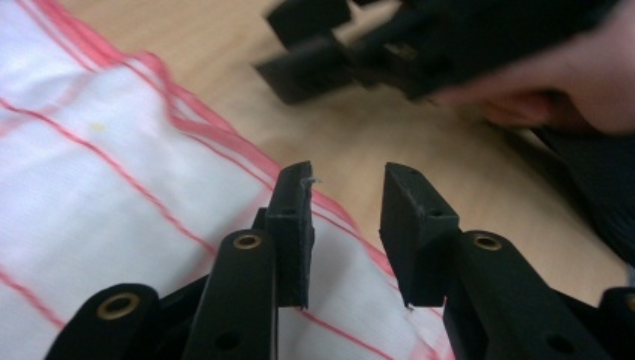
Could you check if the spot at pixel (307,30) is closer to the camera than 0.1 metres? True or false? False.
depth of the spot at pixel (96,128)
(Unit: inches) I'd say 5.8 inches.
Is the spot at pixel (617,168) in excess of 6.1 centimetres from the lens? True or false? True.
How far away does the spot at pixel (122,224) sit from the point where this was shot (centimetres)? 13.0 centimetres.
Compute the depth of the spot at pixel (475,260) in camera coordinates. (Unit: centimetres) Estimated at 6.5 centimetres.
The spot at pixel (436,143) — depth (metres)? Close to 0.189 metres.
